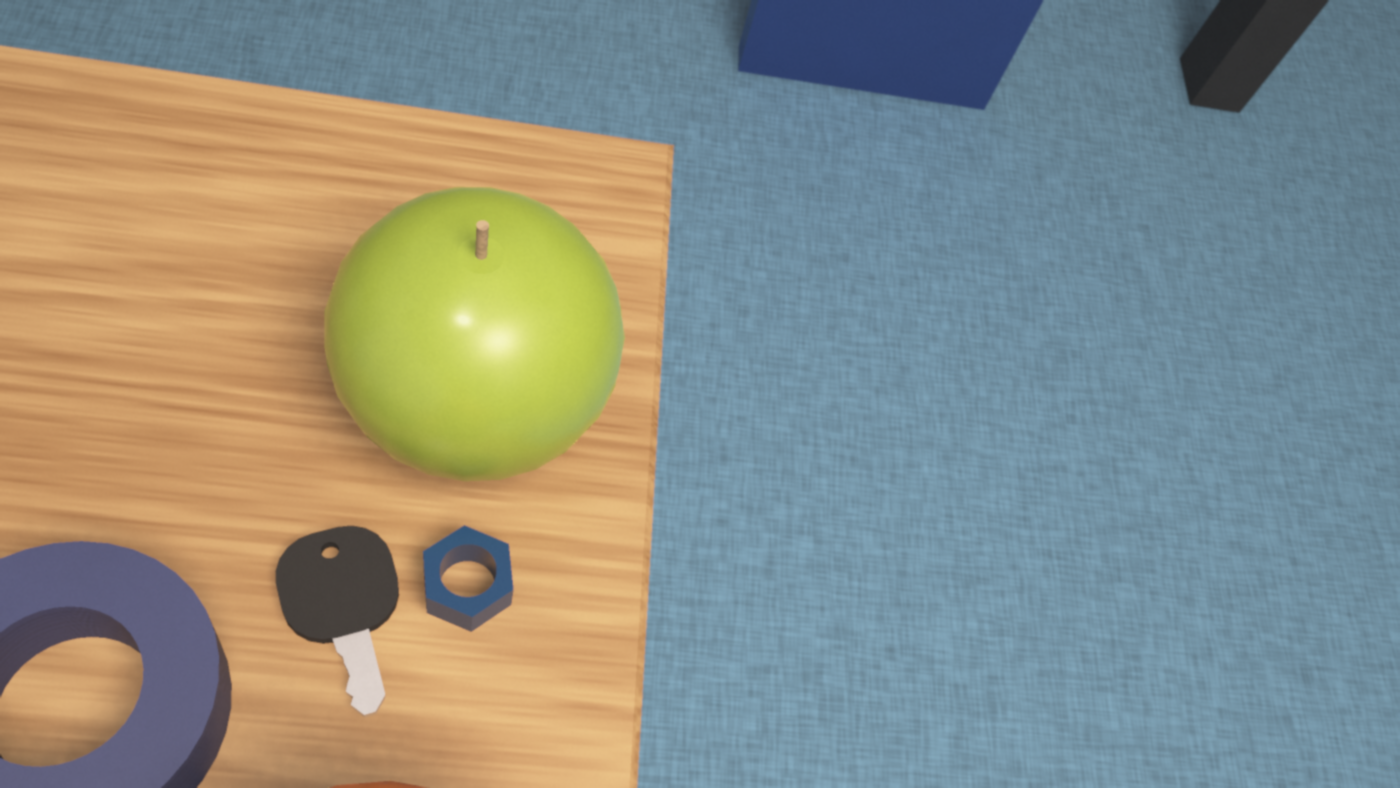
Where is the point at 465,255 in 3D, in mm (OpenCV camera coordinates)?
(-49, -29, 262)

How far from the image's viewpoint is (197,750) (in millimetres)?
248

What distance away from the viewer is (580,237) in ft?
0.924

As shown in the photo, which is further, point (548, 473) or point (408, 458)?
point (548, 473)

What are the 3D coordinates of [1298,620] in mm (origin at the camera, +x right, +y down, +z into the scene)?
(649, 245, 1361)

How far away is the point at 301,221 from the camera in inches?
13.09

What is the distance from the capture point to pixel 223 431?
0.981ft

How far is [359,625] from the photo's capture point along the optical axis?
279 millimetres

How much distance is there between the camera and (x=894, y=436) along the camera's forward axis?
1.385 m

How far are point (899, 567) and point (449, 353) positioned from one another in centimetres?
109.7

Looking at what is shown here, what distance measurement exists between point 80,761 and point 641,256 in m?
0.183

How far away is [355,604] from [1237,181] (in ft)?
5.406

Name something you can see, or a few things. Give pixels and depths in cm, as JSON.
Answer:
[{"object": "key", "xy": [341, 601], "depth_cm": 28.1}]

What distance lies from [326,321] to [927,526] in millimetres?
1120

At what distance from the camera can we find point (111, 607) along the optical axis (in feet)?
0.838

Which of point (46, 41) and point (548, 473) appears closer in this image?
point (548, 473)

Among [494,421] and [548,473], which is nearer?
[494,421]

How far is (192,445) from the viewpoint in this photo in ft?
0.971
